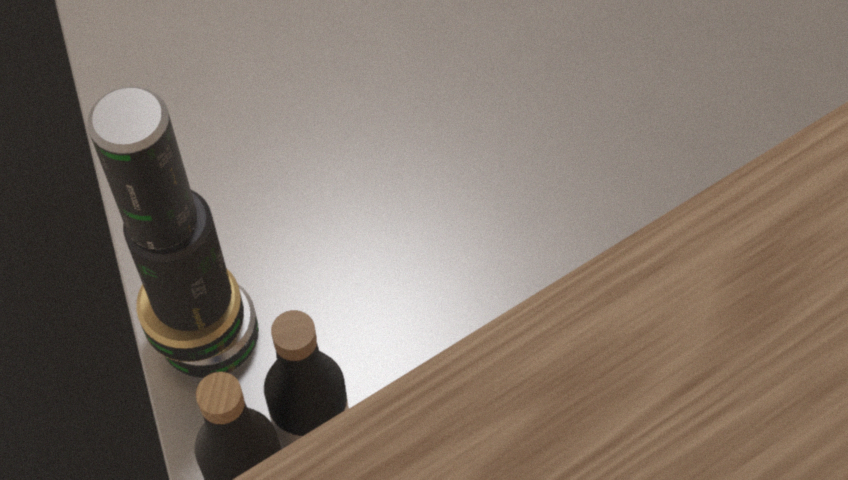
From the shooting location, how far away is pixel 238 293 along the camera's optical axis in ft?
3.69

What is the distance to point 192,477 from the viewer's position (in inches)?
43.91

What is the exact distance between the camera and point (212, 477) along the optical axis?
3.174 ft

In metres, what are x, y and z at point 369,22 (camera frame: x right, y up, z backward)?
(-0.054, 0.214, -1.350)

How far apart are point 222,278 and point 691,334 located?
513mm

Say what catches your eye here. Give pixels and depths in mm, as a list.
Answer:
- bottle (230,430): 921 mm

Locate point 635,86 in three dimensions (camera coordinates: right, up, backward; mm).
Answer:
(202, 146, -1309)

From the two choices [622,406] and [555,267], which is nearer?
[622,406]

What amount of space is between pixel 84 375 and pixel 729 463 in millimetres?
1594

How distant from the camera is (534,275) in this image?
120.7 centimetres

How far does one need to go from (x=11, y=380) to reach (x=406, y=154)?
3.403 ft

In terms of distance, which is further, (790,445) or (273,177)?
(273,177)

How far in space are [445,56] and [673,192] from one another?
10.18 inches

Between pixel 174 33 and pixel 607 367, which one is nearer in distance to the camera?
pixel 607 367

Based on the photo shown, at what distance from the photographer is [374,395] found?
0.63 m

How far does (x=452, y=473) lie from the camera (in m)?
0.61

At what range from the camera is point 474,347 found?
64.4cm

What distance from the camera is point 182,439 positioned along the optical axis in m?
1.13
